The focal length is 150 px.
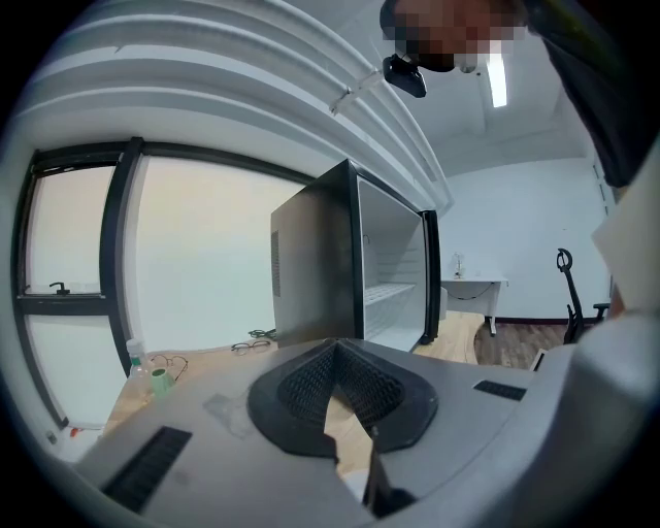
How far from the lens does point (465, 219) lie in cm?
208.9

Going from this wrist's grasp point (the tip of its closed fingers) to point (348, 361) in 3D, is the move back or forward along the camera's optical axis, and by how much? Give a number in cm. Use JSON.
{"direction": "back", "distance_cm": 2.0}

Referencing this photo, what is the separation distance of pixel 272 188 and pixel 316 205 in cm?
91.5

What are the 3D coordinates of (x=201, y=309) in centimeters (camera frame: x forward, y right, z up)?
(68.7, -71.9, -25.3)

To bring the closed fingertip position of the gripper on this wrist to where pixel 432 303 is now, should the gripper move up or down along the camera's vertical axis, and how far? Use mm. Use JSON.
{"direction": "down", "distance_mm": 88}

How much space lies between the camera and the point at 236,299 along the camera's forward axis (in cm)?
82.1

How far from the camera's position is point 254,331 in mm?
616

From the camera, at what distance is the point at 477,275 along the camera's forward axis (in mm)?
1938

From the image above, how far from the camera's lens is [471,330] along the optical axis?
0.506 m

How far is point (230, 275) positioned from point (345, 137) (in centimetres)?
126.9

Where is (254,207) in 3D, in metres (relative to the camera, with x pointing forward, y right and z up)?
(0.917, -0.511, 0.364)

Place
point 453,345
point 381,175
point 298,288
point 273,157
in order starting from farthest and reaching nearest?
point 381,175, point 273,157, point 453,345, point 298,288

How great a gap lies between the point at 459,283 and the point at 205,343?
2.927 m

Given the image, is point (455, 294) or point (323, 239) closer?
point (323, 239)

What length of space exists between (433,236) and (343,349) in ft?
1.791

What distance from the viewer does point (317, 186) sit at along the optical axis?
0.291m

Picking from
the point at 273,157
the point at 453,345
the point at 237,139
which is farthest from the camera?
the point at 273,157

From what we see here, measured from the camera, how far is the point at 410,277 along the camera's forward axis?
52.9 cm

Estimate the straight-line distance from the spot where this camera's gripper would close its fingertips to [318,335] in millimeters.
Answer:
216

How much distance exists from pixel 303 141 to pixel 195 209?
758 millimetres

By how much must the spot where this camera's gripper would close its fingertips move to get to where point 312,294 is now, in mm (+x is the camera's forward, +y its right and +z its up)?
(198, -48, -8)

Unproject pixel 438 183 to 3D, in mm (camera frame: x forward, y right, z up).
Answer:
(1616, 1332, 1020)

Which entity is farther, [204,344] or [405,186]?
[405,186]

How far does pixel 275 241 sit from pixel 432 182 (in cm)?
220.4

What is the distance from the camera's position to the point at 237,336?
0.803 meters

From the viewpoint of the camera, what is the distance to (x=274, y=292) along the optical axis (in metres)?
0.463

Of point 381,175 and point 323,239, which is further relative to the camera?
point 381,175
